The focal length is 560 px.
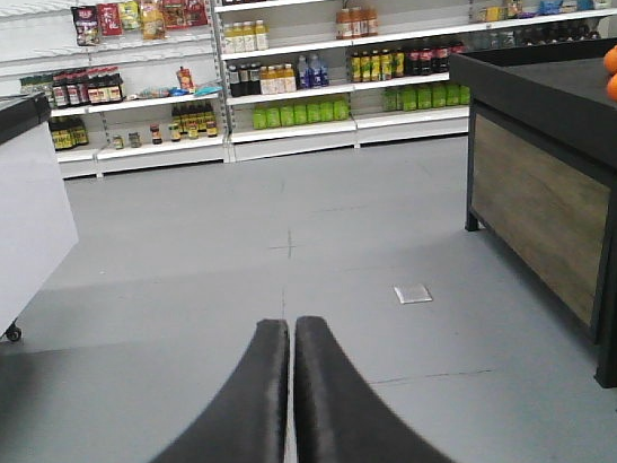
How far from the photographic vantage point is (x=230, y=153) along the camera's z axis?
3849 millimetres

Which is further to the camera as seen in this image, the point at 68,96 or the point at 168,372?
the point at 68,96

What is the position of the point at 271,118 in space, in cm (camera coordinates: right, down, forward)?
(-26.7, -80.9, 394.6)

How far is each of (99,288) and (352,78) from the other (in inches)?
95.61

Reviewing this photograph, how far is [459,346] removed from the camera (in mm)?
1695

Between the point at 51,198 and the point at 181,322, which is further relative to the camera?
the point at 181,322

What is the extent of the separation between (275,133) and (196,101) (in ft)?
2.09

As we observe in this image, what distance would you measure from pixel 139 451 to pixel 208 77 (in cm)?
310.9

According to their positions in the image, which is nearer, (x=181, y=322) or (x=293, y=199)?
(x=181, y=322)

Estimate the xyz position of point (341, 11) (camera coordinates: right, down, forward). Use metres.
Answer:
(0.217, -1.476, 3.744)

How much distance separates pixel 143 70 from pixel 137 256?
1957mm

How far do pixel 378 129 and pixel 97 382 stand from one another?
105.57 inches

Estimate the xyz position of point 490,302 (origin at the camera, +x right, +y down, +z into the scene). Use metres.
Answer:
(0.605, 0.236, 1.904)

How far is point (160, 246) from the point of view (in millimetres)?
2605

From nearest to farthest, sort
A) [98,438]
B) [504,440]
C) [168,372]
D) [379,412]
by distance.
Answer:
1. [379,412]
2. [504,440]
3. [98,438]
4. [168,372]

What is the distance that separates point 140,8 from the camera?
376.7 cm

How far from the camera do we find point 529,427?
1.37 m

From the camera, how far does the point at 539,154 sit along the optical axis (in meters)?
1.68

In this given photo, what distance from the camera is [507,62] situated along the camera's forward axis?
7.199ft

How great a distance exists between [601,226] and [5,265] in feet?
4.90

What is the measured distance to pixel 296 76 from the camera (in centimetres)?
386.8

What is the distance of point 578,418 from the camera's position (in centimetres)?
138.5

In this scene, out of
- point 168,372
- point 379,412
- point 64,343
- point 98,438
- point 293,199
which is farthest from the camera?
point 293,199
